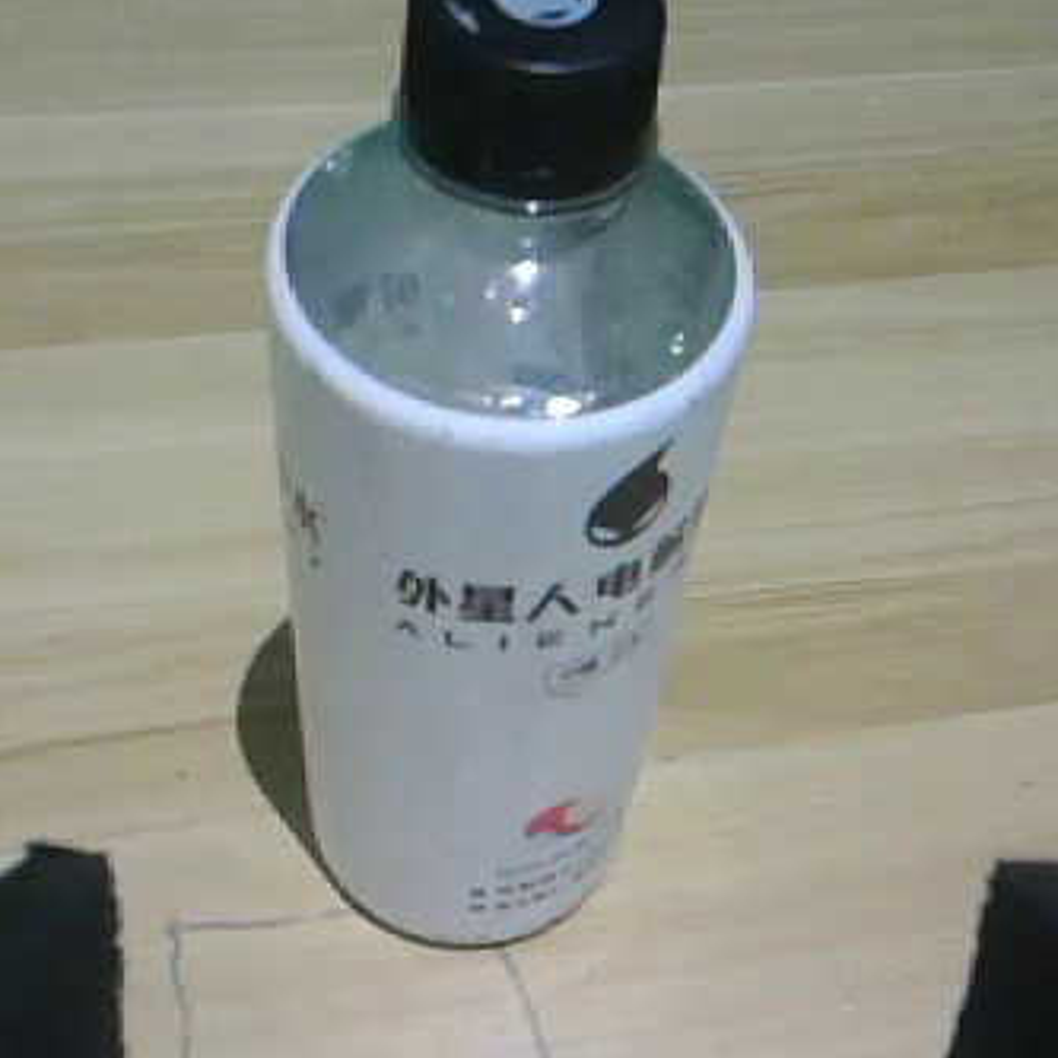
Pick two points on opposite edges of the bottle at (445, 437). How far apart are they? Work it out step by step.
True span: about 6.0 cm
Edge pixels: (279, 445), (723, 424)
Span in the image = sqrt((723 - 279)^2 + (445 - 424)^2) = 444 px
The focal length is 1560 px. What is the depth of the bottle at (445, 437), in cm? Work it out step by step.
Depth = focal length * true span / span in the image = 1560 * 6.0 / 444 = 21.1 cm
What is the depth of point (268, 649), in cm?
35.0
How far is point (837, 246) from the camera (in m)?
0.449
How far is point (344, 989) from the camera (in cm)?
30.4
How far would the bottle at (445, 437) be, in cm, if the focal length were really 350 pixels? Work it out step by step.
Depth = focal length * true span / span in the image = 350 * 6.0 / 444 = 4.7 cm
